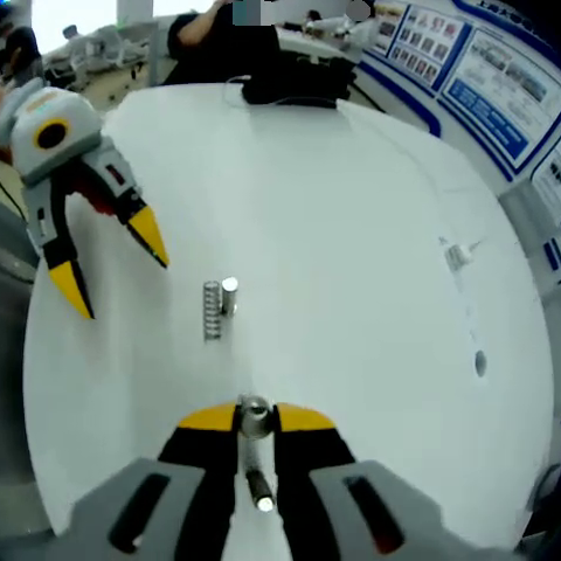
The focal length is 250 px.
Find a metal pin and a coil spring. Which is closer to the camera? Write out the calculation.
Metal pin: at (231, 283), depth ≈ 17.6 cm
Coil spring: at (210, 291), depth ≈ 22.9 cm
Comparison: 17.6 < 22.9
Closer to the camera: metal pin
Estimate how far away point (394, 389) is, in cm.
21.8
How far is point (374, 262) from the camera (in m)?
0.279
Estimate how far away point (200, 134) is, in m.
0.337
